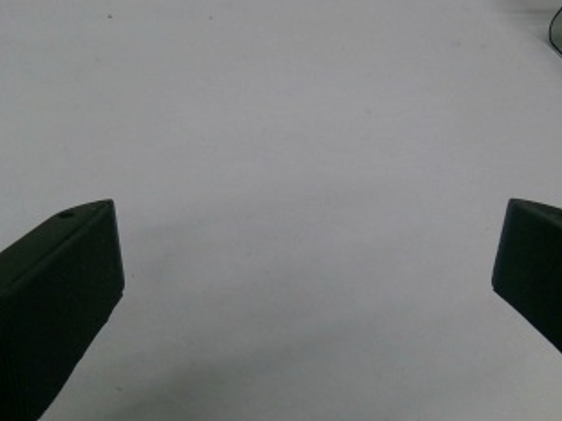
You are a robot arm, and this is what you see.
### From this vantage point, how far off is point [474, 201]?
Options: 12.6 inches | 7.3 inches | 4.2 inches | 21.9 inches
7.3 inches

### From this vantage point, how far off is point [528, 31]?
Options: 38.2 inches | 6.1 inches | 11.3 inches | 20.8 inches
11.3 inches

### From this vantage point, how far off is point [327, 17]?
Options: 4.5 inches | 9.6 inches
9.6 inches

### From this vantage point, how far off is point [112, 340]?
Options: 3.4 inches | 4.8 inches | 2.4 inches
4.8 inches

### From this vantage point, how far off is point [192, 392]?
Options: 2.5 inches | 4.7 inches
4.7 inches

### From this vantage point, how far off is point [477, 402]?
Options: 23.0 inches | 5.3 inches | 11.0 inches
5.3 inches

